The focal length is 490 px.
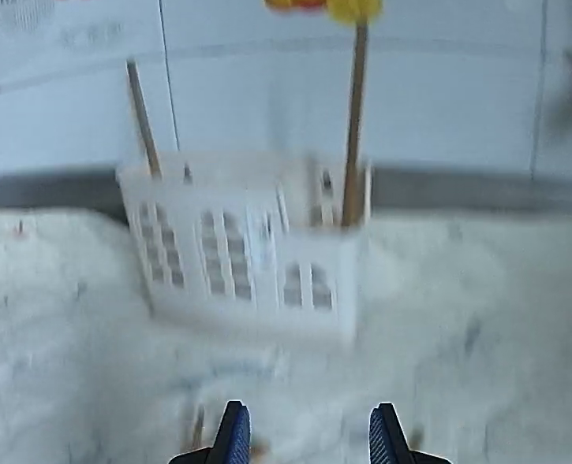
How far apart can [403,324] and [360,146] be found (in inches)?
6.30

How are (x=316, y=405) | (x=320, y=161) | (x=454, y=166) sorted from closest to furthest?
1. (x=316, y=405)
2. (x=320, y=161)
3. (x=454, y=166)

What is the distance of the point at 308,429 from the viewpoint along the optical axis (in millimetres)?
305

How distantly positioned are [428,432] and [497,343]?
11.5 cm

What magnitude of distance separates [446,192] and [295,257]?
0.165 meters

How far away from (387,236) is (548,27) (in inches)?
9.08

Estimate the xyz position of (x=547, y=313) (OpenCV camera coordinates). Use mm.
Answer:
(233, 67, 383)

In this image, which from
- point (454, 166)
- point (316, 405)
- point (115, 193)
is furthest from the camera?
point (115, 193)

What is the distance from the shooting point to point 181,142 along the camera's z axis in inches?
18.43

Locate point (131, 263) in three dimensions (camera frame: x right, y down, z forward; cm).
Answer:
(-16.4, 3.1, 49.9)

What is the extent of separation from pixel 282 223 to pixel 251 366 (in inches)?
4.71

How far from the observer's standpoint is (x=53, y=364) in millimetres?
382

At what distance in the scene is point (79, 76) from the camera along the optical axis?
460 millimetres

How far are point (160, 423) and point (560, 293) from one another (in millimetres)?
353

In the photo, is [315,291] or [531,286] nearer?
[315,291]

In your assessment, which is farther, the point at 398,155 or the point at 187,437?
the point at 398,155

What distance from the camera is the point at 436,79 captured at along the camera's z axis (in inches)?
14.87

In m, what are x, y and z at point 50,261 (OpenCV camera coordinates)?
(-0.276, 0.028, 0.523)

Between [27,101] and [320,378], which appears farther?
[27,101]

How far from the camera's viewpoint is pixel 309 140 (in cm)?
43.4

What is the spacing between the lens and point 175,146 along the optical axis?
47.2cm

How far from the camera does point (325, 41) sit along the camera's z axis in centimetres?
38.9

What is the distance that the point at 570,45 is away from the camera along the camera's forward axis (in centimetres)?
32.8
